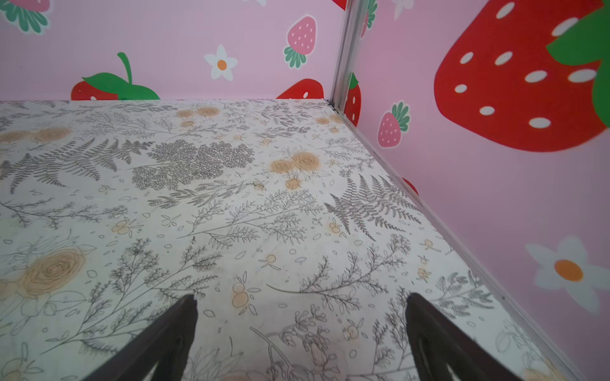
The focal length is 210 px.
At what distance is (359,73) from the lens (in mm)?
489

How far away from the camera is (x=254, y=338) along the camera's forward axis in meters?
0.160

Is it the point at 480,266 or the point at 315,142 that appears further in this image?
the point at 315,142

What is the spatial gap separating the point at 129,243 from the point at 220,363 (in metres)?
0.136

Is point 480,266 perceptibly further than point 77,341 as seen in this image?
Yes

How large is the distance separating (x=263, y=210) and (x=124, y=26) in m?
0.409

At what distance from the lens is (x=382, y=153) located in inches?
17.32

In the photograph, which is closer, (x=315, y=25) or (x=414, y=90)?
(x=414, y=90)

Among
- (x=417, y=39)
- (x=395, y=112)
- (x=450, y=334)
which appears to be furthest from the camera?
(x=395, y=112)

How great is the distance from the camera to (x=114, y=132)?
0.327 metres

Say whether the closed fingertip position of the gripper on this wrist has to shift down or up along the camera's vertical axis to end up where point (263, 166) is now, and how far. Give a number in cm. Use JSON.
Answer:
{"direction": "up", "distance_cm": 7.5}

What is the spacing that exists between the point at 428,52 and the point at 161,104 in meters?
0.464

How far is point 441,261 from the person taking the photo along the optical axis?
0.227 meters

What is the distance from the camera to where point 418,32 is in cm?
32.8

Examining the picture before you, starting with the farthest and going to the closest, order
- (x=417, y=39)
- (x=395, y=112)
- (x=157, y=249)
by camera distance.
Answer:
1. (x=395, y=112)
2. (x=417, y=39)
3. (x=157, y=249)

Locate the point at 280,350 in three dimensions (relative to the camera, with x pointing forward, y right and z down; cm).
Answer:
(15.6, -1.5, 11.4)

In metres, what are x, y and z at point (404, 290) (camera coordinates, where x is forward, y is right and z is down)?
(0.199, 0.096, 0.093)

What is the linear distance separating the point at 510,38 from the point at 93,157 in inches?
19.98

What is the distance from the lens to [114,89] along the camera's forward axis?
16.51 inches

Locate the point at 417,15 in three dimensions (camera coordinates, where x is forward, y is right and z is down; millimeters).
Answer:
(326, 178, -243)

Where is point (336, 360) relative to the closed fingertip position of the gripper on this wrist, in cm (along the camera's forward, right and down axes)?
(6.2, 2.7, 7.0)

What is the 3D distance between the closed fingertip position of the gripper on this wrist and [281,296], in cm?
9.9

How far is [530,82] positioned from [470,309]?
0.707 feet

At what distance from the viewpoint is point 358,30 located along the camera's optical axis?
459 millimetres

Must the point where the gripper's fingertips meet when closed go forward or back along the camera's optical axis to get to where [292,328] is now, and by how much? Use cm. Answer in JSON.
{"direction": "forward", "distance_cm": 7.3}

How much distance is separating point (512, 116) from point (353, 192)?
0.185 meters

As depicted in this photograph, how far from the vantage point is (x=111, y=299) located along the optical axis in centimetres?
16.7
